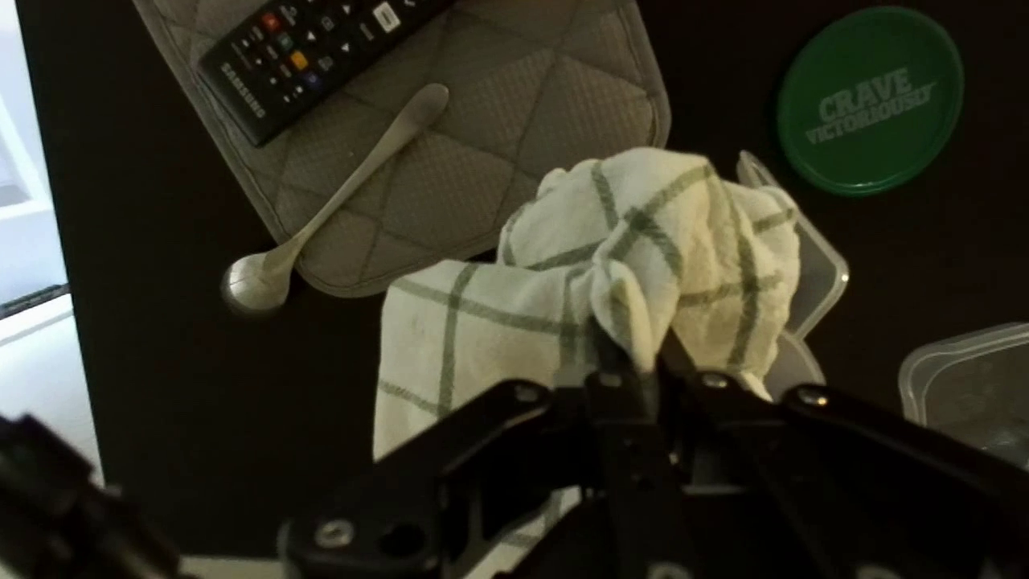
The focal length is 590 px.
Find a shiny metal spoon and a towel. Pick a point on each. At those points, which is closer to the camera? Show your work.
Shiny metal spoon: pixel (255, 282), depth ~ 30.6 cm
Towel: pixel (648, 248), depth ~ 15.7 cm
Depths: 15.7 < 30.6
Closer to the camera: towel
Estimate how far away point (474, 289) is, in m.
0.199
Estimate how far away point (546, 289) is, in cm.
18.1
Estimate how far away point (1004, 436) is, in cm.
33.0
